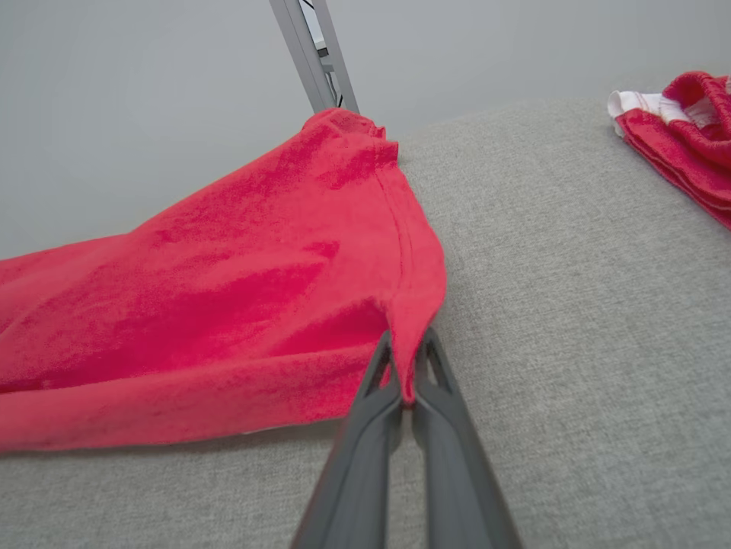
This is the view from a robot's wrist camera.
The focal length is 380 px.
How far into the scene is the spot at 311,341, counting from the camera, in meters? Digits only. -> 0.152
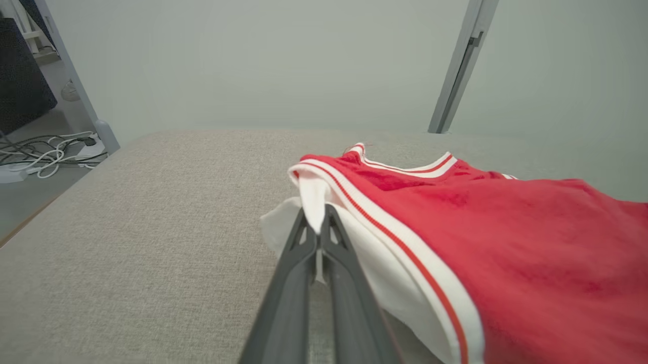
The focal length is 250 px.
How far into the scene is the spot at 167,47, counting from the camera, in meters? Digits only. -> 0.589
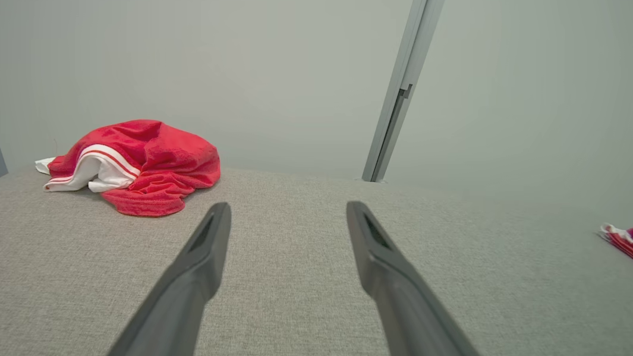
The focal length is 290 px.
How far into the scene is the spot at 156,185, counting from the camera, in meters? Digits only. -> 0.308
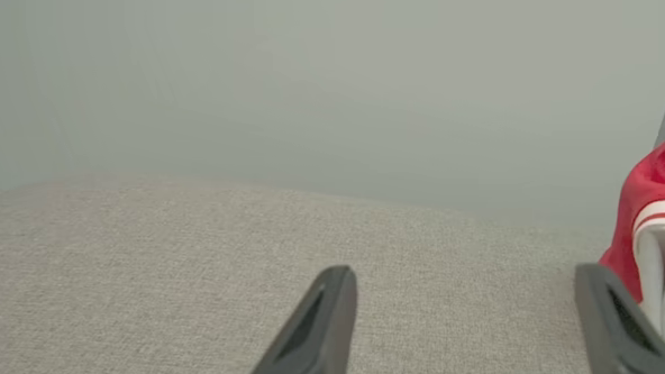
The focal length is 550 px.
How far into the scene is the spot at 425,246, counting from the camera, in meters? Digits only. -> 0.398
